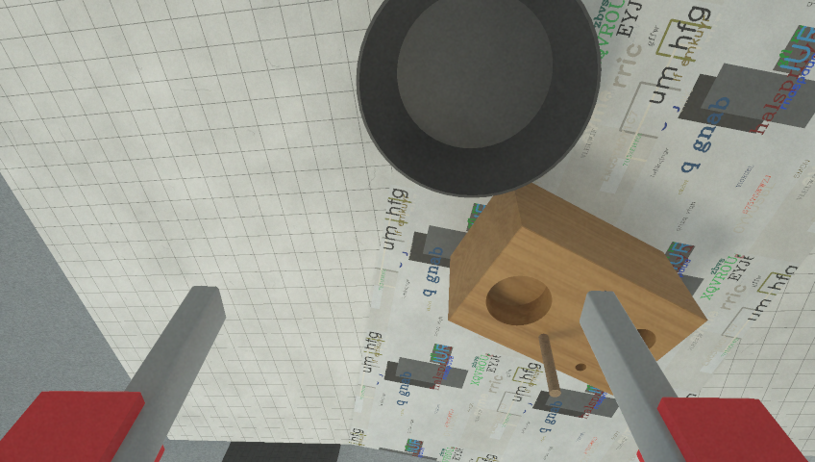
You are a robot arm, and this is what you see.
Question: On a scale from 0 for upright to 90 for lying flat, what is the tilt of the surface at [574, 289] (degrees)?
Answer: Approximately 90°.

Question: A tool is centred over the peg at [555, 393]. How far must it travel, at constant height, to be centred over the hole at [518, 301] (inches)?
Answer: Approximately 1.4 in.

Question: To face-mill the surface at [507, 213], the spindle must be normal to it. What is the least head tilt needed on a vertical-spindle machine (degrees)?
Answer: Approximately 90°.

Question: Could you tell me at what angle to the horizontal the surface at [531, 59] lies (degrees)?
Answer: Approximately 0°.

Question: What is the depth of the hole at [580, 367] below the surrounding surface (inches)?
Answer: Approximately 0.2 in.

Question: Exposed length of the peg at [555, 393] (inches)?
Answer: Approximately 1.8 in.

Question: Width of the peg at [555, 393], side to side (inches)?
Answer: Approximately 0.3 in.

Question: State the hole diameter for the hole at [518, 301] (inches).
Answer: Approximately 1.6 in.

